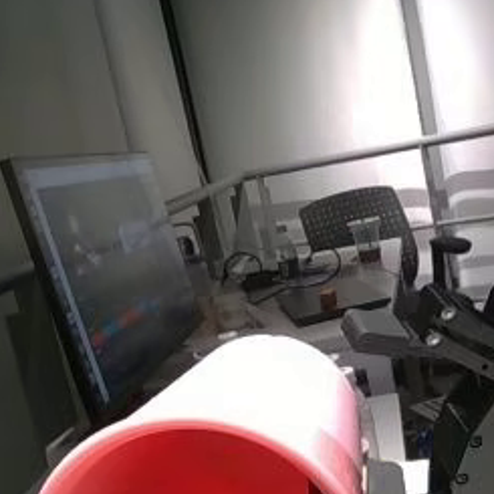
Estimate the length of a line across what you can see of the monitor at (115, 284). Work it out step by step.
Physical size ≈ 35.5 cm
Opposite edges: (74, 158), (146, 376)
Apparent size = √((146 - 74)² + (376 - 158)²) = 230 px
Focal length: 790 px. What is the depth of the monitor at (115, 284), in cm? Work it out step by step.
Distance from the camera = focal length × physical size / apparent size = 790 × 35.5 / 230 = 121.9 cm
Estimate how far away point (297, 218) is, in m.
3.429
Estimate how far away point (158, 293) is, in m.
1.402
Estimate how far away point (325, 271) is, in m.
2.258
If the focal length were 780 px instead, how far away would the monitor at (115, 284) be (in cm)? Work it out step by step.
Distance from the camera = focal length × physical size / apparent size = 780 × 35.5 / 230 = 120.4 cm
